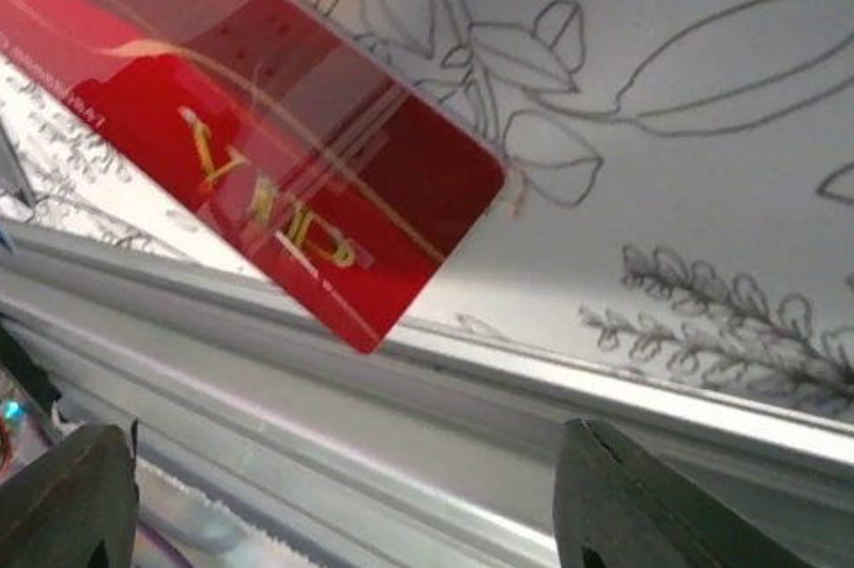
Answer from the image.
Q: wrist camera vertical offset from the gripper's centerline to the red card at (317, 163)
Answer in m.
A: 0.037 m up
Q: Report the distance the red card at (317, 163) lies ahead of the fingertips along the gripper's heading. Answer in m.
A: 0.009 m
